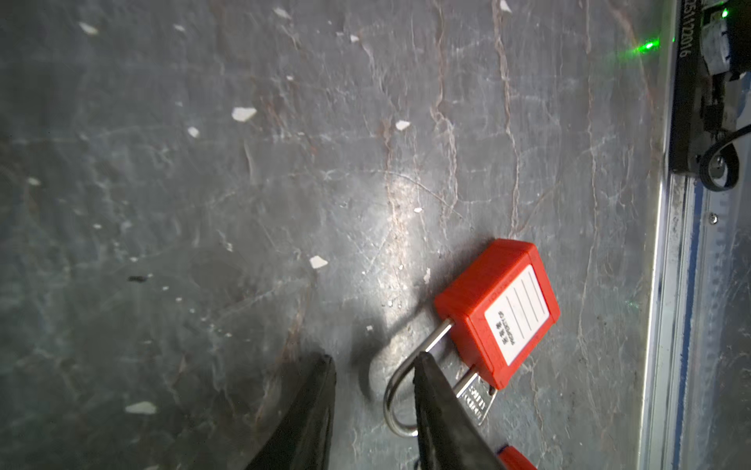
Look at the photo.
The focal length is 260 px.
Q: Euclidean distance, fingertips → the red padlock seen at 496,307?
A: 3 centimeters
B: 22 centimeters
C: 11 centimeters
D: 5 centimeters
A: D: 5 centimeters
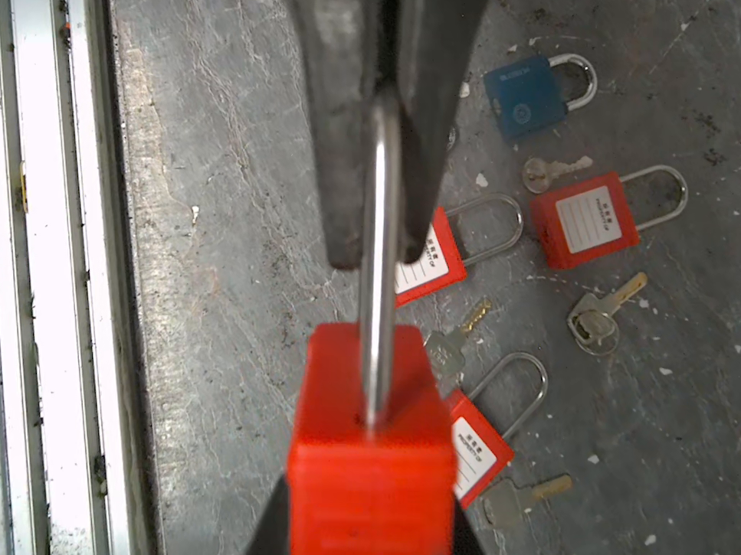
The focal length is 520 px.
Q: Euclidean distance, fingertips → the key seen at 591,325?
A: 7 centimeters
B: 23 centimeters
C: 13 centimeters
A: B: 23 centimeters
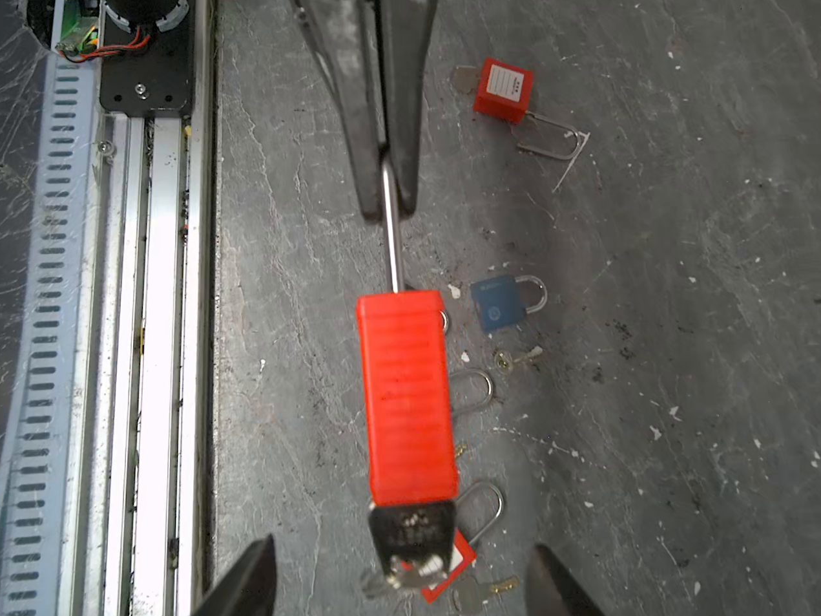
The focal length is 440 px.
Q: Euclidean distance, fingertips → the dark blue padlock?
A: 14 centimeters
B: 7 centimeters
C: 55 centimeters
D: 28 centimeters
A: D: 28 centimeters
